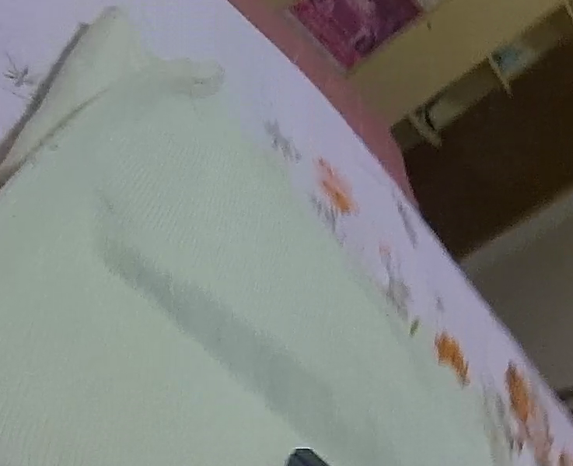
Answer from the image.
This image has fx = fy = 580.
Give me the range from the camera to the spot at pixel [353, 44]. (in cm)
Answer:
Depth: 259.5 centimetres.
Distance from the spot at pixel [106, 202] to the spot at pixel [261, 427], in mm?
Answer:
~87 millimetres
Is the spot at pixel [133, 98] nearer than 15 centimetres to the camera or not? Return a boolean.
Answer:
False
